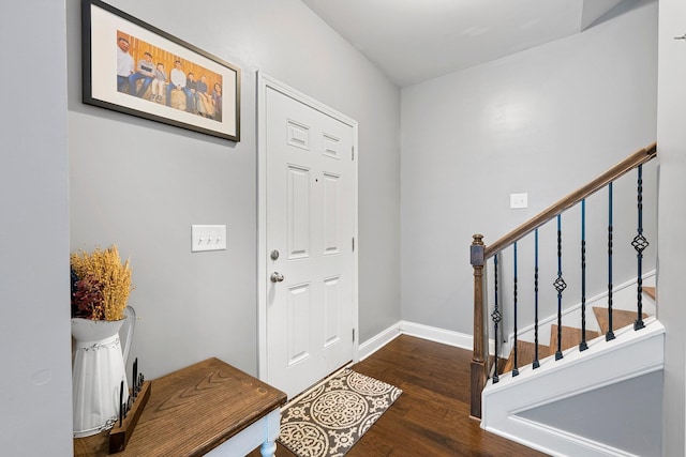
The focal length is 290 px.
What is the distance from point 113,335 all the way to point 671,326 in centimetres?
211

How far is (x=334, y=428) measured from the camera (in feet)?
5.37

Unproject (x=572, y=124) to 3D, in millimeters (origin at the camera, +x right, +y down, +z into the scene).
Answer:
(1821, -823, 2303)

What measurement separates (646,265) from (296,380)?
2.59 m

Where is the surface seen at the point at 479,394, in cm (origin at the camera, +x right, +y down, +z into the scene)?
(81, 99, 173)

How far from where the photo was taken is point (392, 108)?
9.84 feet

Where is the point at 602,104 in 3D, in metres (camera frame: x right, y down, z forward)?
(1.96, -0.94, 2.20)

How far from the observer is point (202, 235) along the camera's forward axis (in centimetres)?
142

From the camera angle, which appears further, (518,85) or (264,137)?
(518,85)

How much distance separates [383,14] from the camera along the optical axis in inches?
81.4

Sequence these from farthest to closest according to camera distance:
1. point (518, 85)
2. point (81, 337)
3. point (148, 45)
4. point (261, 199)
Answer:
point (518, 85)
point (261, 199)
point (148, 45)
point (81, 337)

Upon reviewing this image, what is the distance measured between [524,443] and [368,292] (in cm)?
144

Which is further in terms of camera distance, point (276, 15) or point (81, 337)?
point (276, 15)

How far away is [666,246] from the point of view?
4.16ft

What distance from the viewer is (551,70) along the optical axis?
2379mm

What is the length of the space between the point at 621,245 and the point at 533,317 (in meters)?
0.83

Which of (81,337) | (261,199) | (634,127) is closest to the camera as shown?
(81,337)

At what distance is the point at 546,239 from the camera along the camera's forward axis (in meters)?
2.42

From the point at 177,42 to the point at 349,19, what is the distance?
1.33m

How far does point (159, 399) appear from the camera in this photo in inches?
42.7

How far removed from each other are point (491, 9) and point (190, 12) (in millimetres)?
1947

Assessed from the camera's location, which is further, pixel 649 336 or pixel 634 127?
pixel 634 127

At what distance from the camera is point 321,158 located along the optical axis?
2.10m
